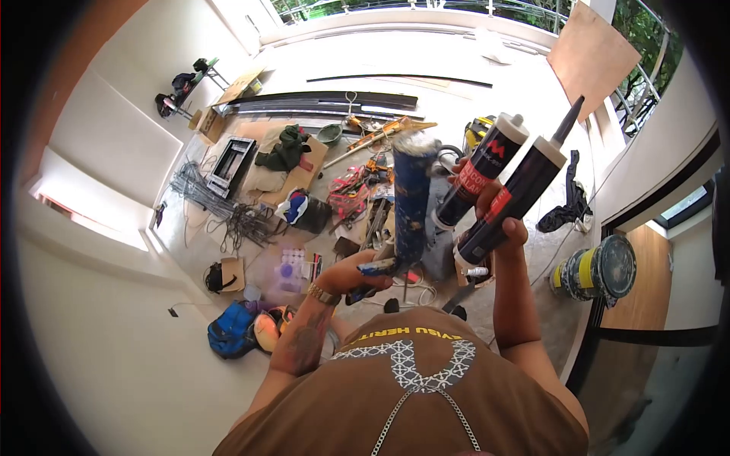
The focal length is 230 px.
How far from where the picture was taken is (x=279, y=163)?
1.574m

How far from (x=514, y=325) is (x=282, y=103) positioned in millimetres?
3011

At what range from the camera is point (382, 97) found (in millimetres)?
2010

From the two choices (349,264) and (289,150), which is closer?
(349,264)

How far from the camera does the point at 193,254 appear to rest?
194.5cm

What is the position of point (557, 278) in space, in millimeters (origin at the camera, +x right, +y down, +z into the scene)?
(1129, 326, 1089)

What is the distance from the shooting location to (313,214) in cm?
169.7

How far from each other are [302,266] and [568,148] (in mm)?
2399

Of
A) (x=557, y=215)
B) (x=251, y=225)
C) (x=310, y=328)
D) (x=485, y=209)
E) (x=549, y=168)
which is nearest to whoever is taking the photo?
(x=549, y=168)

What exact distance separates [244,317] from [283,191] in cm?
97.8

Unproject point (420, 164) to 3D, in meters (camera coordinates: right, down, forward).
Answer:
(0.046, -0.063, 0.229)

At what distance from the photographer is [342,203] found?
166.1 centimetres

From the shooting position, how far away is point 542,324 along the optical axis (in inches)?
45.04

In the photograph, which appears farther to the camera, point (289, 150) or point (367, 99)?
point (367, 99)

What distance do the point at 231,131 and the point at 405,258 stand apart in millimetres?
3218

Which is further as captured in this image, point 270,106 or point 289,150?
point 270,106

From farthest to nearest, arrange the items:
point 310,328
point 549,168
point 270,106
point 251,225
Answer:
point 270,106 > point 251,225 > point 310,328 > point 549,168

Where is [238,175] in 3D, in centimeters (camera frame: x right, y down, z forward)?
(-135.0, -50.8, 200.0)

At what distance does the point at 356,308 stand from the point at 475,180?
1.370m

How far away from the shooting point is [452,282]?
132.6cm

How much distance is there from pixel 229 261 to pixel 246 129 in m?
1.614

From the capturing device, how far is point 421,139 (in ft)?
5.306

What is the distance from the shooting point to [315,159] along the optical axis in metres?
1.622
